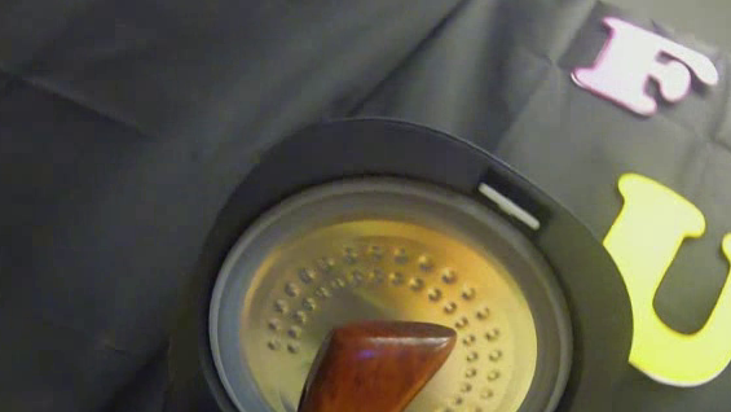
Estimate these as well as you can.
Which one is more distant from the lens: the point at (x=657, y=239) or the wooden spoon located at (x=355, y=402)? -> point at (x=657, y=239)
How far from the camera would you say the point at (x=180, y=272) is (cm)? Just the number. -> 70.1
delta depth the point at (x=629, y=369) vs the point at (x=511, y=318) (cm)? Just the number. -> 32.8
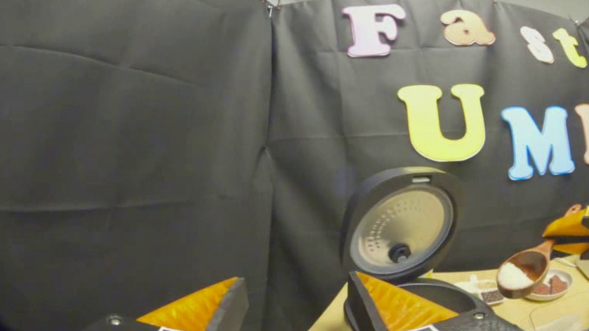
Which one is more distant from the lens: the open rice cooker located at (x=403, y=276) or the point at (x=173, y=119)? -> point at (x=173, y=119)
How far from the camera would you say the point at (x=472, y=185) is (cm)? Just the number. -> 74.4
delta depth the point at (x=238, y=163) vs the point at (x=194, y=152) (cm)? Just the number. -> 14.7
